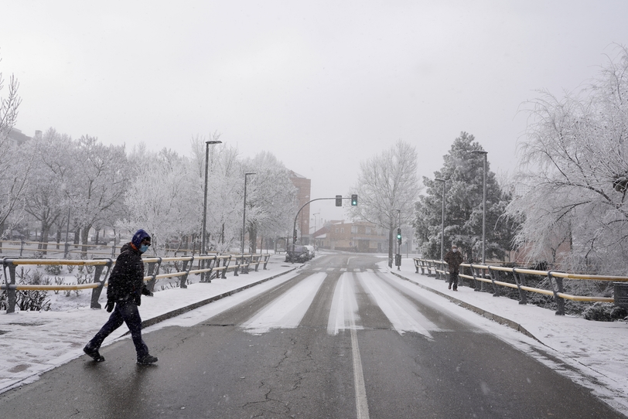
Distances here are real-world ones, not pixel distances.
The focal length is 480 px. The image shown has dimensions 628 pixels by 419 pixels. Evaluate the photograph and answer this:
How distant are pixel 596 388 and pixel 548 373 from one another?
2.17 ft

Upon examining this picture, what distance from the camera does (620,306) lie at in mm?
9104

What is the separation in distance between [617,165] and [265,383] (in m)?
8.23

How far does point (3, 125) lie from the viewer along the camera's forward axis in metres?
15.2

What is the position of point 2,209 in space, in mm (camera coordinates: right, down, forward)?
(-10599, -21, 16576)

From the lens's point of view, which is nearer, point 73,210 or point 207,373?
point 207,373

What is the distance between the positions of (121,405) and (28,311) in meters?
6.12

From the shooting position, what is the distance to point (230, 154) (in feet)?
143

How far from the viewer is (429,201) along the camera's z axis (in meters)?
37.2

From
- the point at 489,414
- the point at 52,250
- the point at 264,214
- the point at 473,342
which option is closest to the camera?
the point at 489,414

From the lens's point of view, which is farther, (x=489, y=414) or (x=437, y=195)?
(x=437, y=195)

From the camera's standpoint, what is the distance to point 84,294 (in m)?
19.3

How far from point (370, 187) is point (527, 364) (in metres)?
43.8

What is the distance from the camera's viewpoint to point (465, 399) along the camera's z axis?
508 cm

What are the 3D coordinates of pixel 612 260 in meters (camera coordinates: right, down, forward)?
(9.63, 1.66, 15.39)

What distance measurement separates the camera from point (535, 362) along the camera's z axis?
6825 millimetres

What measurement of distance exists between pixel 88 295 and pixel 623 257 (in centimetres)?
1923

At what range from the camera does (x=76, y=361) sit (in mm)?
6310

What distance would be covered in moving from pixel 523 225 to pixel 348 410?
48.0ft

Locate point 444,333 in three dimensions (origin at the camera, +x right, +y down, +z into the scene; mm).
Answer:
(2454, 2334, 9067)

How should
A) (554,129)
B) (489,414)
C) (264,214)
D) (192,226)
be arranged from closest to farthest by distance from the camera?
1. (489,414)
2. (554,129)
3. (192,226)
4. (264,214)

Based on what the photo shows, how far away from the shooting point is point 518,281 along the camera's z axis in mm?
14252

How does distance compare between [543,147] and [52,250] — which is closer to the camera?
[543,147]
